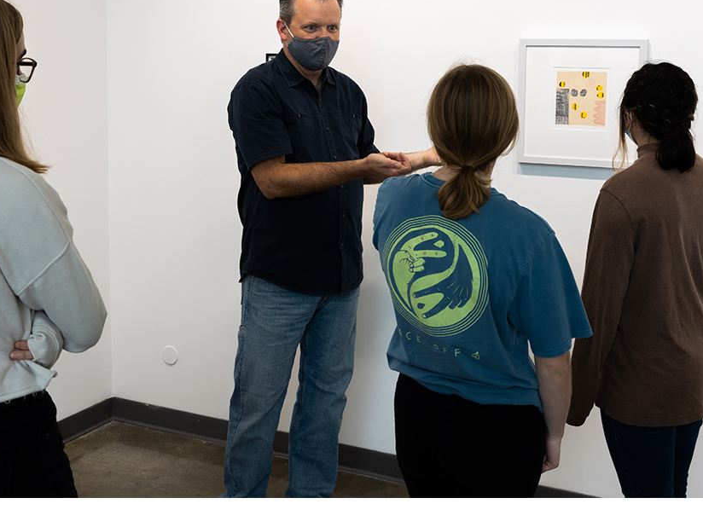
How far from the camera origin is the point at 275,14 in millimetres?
2911

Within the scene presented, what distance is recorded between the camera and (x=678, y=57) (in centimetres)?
231

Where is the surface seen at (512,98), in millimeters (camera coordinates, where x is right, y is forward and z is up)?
(335, 1437, 344)

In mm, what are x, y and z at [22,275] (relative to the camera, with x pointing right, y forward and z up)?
(-632, 1326, -22)

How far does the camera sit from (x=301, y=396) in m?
2.55

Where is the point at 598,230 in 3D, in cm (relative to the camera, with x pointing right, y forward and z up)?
(59, 165, 8)

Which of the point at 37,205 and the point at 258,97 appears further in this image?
the point at 258,97

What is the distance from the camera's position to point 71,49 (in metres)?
3.12

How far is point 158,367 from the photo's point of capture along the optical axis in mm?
3450

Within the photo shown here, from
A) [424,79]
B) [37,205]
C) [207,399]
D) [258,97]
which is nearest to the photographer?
[37,205]

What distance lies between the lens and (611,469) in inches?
103

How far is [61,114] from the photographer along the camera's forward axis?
10.2 feet

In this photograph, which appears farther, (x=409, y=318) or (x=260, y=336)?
(x=260, y=336)

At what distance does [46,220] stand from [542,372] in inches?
41.9

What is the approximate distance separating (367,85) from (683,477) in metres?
1.80

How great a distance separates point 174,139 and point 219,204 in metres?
0.38

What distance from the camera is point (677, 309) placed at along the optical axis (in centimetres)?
164

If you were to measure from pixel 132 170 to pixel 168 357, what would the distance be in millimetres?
932

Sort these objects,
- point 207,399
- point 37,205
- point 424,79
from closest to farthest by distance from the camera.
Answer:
point 37,205 → point 424,79 → point 207,399

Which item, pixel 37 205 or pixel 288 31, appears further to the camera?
pixel 288 31

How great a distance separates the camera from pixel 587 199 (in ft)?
8.20

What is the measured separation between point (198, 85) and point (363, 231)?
1028mm

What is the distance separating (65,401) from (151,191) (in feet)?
3.49
